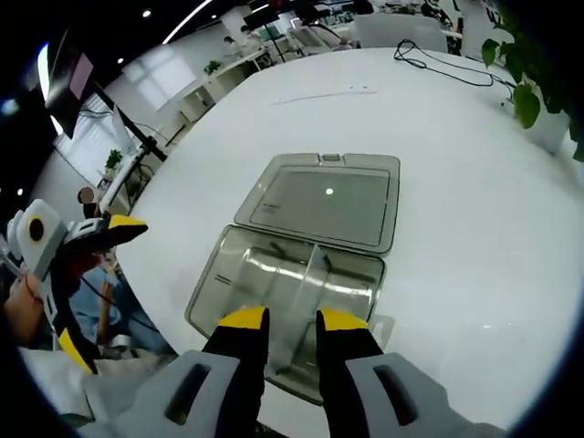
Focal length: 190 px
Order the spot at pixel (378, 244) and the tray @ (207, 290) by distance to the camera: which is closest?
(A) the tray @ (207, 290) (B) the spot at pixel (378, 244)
B
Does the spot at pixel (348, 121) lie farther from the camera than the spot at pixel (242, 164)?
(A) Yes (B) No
B
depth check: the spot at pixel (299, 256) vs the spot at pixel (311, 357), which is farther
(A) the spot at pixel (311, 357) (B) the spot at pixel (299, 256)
B
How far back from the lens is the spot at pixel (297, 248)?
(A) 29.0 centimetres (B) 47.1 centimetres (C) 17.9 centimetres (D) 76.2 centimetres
C
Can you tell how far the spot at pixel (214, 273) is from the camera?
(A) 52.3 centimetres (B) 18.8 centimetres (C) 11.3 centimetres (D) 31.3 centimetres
B
